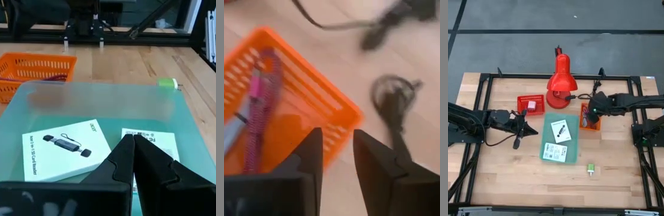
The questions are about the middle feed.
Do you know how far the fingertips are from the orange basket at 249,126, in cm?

10.1 centimetres.

